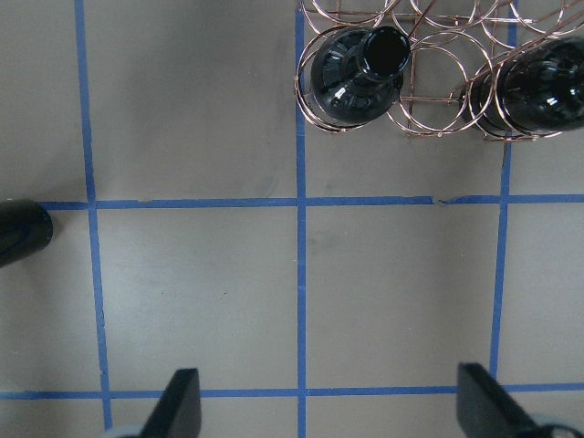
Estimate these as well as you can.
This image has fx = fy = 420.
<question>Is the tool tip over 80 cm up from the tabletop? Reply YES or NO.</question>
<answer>NO</answer>
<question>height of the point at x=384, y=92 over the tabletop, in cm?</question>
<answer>17.2</answer>
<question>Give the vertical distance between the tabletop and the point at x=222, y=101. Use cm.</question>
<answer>0.0</answer>
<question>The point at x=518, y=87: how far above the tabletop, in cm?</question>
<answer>13.7</answer>
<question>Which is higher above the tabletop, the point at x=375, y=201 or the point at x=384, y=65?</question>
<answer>point at x=384, y=65</answer>
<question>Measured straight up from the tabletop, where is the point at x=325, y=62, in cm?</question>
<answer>16.7</answer>
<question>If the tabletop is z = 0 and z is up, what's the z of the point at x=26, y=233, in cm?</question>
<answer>6.0</answer>
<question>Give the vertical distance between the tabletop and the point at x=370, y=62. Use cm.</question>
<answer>25.2</answer>
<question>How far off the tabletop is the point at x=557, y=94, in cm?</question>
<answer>16.9</answer>
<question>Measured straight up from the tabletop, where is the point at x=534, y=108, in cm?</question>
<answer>15.2</answer>
